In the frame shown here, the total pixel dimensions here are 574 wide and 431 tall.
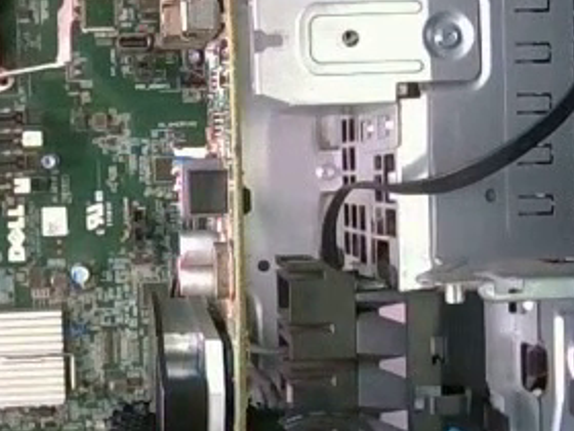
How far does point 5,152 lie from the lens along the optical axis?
0.36m

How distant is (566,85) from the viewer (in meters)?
0.32

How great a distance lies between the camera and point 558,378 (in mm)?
300

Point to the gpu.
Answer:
[203,208]

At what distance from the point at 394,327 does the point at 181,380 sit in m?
0.19

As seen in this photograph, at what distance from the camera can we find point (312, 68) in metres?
0.30

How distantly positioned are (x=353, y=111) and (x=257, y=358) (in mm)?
127

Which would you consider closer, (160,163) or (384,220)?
(384,220)

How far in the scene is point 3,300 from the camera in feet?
1.19

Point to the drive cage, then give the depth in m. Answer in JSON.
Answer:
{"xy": [484, 66], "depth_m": 0.316}

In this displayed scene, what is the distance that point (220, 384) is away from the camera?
0.446 feet

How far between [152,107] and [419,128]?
0.13 m

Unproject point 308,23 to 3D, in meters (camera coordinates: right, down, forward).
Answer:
(0.007, -0.071, 0.302)

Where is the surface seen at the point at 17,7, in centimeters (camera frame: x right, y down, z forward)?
(-12.5, -9.7, 35.8)

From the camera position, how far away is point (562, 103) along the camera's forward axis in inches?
11.18

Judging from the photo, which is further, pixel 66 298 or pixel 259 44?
pixel 66 298

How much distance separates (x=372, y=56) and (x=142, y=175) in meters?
0.12

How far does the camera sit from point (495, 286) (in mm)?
268
